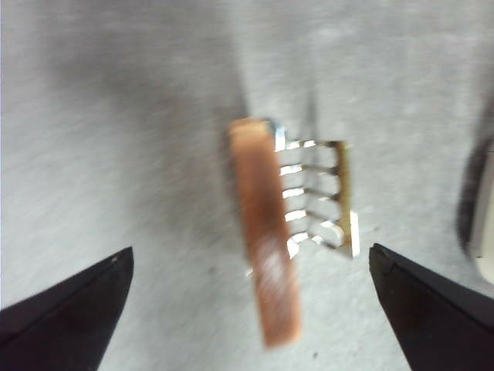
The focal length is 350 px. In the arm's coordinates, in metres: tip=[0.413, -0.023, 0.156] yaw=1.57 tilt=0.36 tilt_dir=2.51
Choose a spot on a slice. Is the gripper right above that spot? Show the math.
Slice: pixel (266, 231)
Where the gripper would land: (242, 244)
Error right in the picture: about 0.010 m
Error up in the picture: about 0.006 m
Picture right, in the arm's axes = (cos(yaw), sin(yaw)) = (cos(1.57), sin(1.57)) = (0.001, 1.000)
Picture up, in the arm's axes = (-sin(yaw), cos(yaw)) = (-1.000, 0.001)
Move = error right * picture right + error up * picture up = 0.010 * (0.001, 1.000) + 0.006 * (-1.000, 0.001) = (-0.006, 0.010) m
Goal = tip + move = (0.413, -0.023) + (-0.006, 0.010) = (0.407, -0.013) m
Length of the move = sqrt((-0.006)^2 + 0.010^2) = 0.012 m
Lined up (within 0.02 m)? 0.012 < 0.02, so yes
